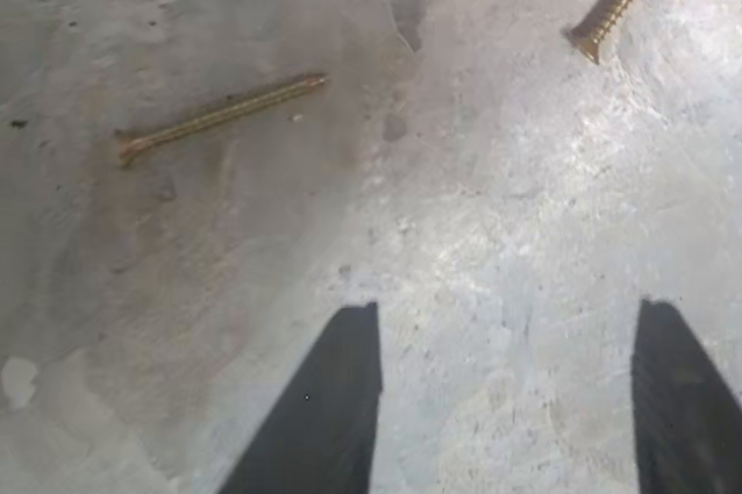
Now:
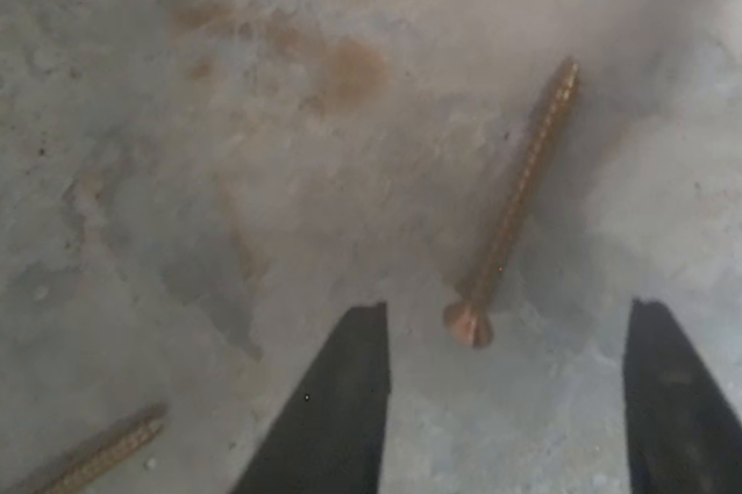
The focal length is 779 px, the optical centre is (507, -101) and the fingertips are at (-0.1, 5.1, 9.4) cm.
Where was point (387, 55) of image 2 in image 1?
out of view
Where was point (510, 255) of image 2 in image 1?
[617, 19]
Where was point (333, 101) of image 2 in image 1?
out of view
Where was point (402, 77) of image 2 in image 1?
out of view
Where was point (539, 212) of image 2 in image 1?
out of view
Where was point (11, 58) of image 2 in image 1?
out of view
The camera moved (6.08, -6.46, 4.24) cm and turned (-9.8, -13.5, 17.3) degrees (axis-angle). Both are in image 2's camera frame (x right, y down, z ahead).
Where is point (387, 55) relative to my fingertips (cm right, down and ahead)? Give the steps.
Same point in image 1: out of view, so can't triangulate
Estimated depth: about 10.6 cm
Right of the camera = (x - centre x) * depth / focal length = (387 - 507) * 10.6 / 779 = -1.6 cm
Down from the camera = (y - centre y) * depth / focal length = (55 - (-101)) * 10.6 / 779 = 2.1 cm
From the fingertips = (right, down, depth) - fingertips = (-1.6, 2.1, 10.6) - (-0.1, 5.1, 9.4) = (-1.5, -3.0, 1.2) cm
Between the fingers? no
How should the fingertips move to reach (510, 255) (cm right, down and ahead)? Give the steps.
Same point in image 1: (617, 19)
Lens distortion: small
Without the rotation = (617, 19) rotated by (9.8, 13.5, -17.3) degrees = (823, -179)
Shift in y = -179 - 255 = -434 px
Pixels from centre = -179 - (-101) = -78 px
Depth = (focal length * move down - pixels from centre * move ahead) / shift = (779 * (-6.46) - (-78) * 4.24) / (-434) = (-5032.34 - (-330.72)) / (-434) = -4701.62 / (-434) = 10.8 cm
Right of the camera: about 0.1 cm
Down from the camera: about 4.6 cm
From the fingertips = (right, down, depth) - fingertips = (0.1, 4.6, 10.8) - (-0.1, 5.1, 9.4) = (0.2, -0.5, 1.4) cm
Between the fingers? maybe
